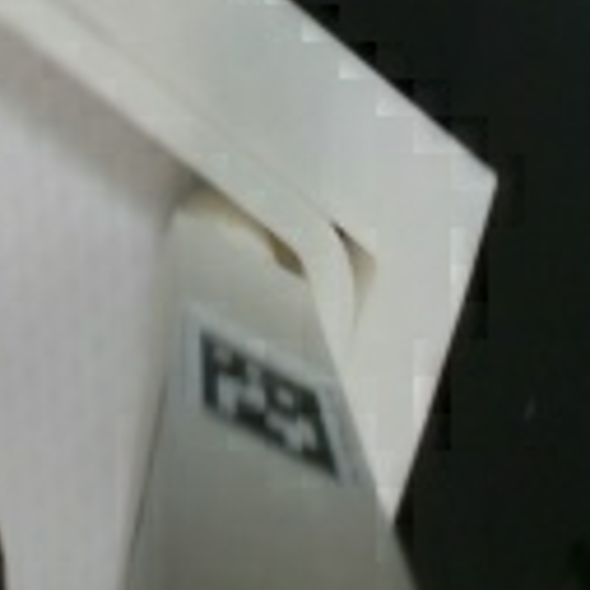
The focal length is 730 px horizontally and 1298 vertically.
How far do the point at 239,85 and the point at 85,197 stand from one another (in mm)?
47

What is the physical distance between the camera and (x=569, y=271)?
20.8 cm

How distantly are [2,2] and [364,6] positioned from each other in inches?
3.51

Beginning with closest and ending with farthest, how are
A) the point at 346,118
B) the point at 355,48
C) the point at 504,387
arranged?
the point at 346,118 → the point at 355,48 → the point at 504,387

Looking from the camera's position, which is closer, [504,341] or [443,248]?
[443,248]

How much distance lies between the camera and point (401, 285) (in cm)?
17.3

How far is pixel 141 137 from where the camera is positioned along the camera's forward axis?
0.181m

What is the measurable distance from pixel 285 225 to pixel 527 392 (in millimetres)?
84

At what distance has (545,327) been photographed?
20.9cm

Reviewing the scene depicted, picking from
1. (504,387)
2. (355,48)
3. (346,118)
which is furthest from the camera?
(504,387)

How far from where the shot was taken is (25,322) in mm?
183

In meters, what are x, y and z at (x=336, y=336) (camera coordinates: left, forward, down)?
(-0.010, 0.171, 0.005)

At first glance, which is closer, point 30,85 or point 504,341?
point 30,85

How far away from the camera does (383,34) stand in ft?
0.623

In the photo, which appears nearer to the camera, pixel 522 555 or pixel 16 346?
pixel 16 346

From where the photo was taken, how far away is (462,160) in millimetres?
172

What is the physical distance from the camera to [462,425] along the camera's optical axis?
21.0 cm

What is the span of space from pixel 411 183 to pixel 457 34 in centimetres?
3.6

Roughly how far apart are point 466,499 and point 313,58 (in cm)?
9.1

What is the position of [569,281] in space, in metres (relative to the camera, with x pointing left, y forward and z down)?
(-0.075, 0.208, -0.002)

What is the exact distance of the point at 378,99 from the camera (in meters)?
0.167

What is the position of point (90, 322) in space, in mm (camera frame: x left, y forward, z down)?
(53, 186, 4)

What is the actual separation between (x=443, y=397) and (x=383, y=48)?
0.057m
